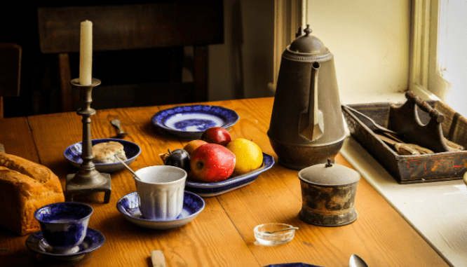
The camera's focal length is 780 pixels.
<question>Tell me the depth offset from the brass candlestick seen at (87, 166) to the surface at (172, 140). Measure in metres. Digits only.</question>
<answer>0.3</answer>
<question>Tell me the depth offset from the metal coffee pot seen at (306, 105) to the surface at (119, 130). Measure in metres. Digits only.</question>
<answer>0.3</answer>
<question>What's the distance between the metal coffee pot seen at (306, 105) and the blue ceramic bowl seen at (103, 167) (metres)? Digits only.</question>
<answer>0.4</answer>
<question>Report the depth value at the blue ceramic bowl seen at (103, 167). Measure in metres. Digits only.</question>
<answer>1.5</answer>
<question>what is distance of the surface at (211, 190) to the camera
Measure in metres. Digits only.</question>
<answer>1.4</answer>
<question>Distance of the brass candlestick seen at (87, 166) relative to the surface at (172, 140) (metres)? Digits only.</question>
<answer>0.3</answer>
<question>Would the surface at (409, 121) be more than 0.7 meters from the camera in this shot? Return a boolean.</question>
<answer>true</answer>
